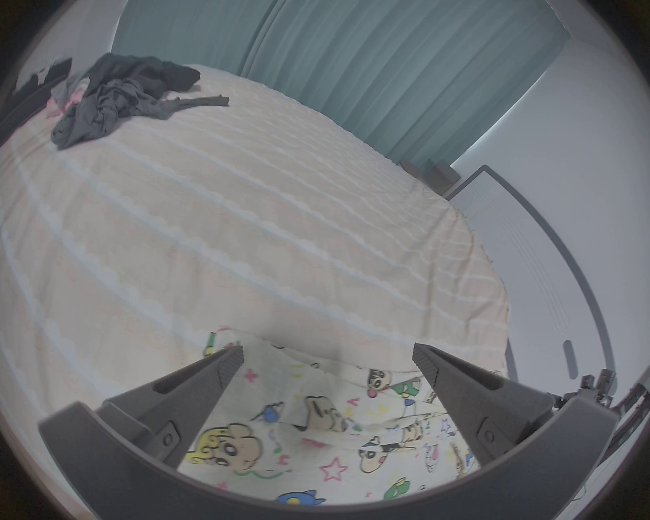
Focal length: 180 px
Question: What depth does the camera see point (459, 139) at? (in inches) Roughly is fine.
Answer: Roughly 43 in.

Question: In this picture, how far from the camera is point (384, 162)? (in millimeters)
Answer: Roughly 888 mm.

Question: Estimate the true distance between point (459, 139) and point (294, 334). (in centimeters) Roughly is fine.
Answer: Roughly 181 cm.

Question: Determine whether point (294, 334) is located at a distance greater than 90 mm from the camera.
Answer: Yep.

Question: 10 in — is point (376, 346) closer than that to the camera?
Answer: Yep.

